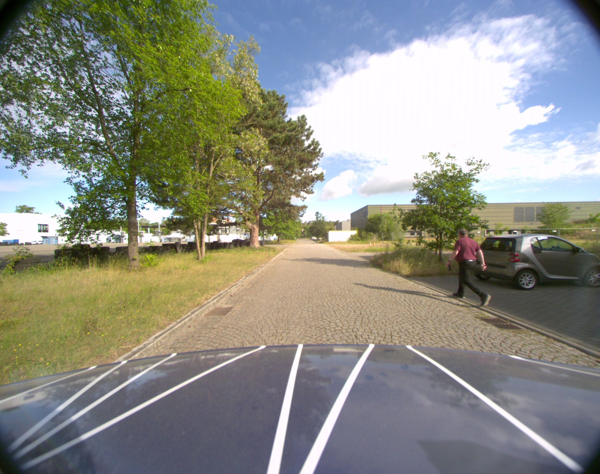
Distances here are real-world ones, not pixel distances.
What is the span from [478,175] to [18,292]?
15.6 m

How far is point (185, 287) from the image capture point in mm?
6076

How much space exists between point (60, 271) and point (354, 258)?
15.3 m

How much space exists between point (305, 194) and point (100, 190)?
18.1 m

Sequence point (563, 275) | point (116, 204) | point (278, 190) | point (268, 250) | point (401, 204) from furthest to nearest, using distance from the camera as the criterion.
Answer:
point (401, 204) → point (268, 250) → point (278, 190) → point (116, 204) → point (563, 275)

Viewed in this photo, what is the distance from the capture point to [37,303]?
4491 millimetres

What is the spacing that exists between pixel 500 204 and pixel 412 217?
7204 centimetres

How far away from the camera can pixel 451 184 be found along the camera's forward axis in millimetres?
9219

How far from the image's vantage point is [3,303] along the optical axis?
4165 millimetres

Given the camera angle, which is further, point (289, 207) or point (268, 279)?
point (289, 207)

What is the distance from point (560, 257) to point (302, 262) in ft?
34.3

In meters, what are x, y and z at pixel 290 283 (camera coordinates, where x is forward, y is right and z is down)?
(7.70, -0.41, 1.63)

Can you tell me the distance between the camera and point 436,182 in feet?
32.6

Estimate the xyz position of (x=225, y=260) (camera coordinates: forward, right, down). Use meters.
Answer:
(12.26, -4.41, 1.24)

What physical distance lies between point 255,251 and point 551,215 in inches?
2519

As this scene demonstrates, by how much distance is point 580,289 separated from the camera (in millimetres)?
6145

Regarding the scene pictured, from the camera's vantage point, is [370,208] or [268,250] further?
[370,208]

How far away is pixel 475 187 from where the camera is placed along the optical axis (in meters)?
9.35

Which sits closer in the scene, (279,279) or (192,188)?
(279,279)

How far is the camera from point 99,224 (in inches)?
346

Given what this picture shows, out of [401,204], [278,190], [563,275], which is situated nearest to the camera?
[563,275]

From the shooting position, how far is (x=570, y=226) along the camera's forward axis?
42027mm

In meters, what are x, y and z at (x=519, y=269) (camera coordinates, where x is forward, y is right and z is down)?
(5.81, 6.01, 0.82)
